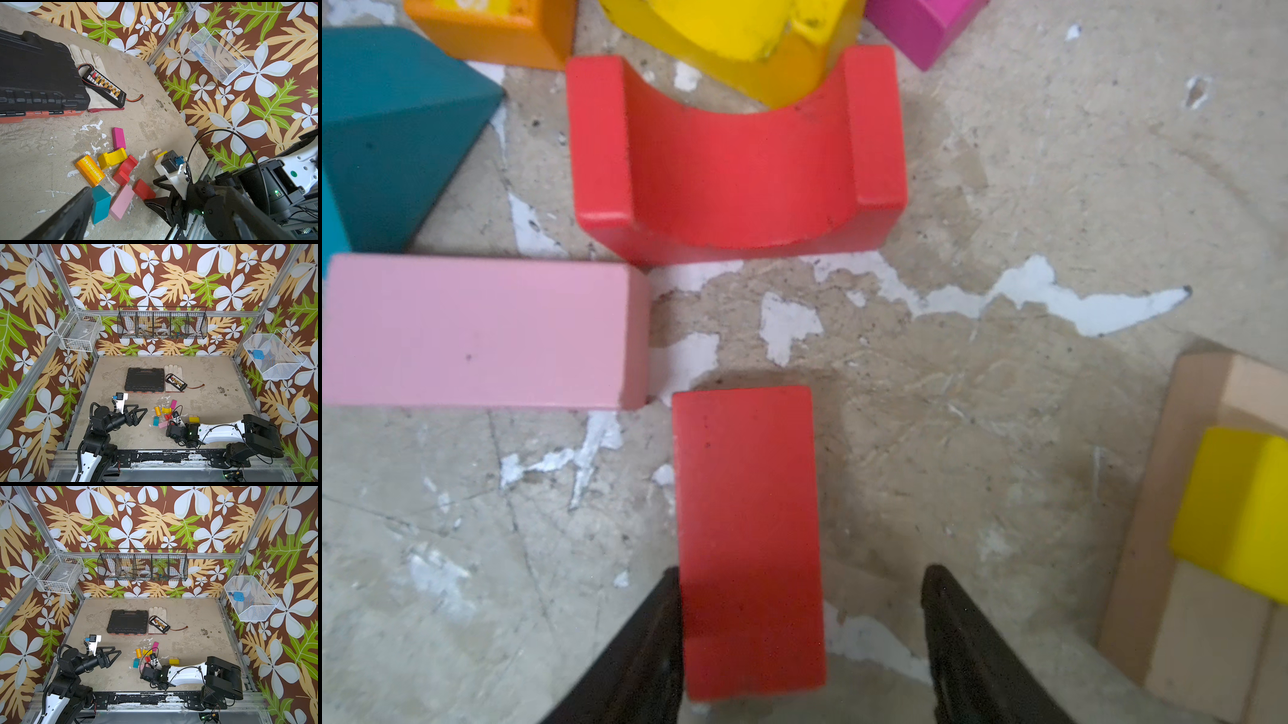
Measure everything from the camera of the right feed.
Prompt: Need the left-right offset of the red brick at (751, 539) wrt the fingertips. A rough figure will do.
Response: left by 0.01m

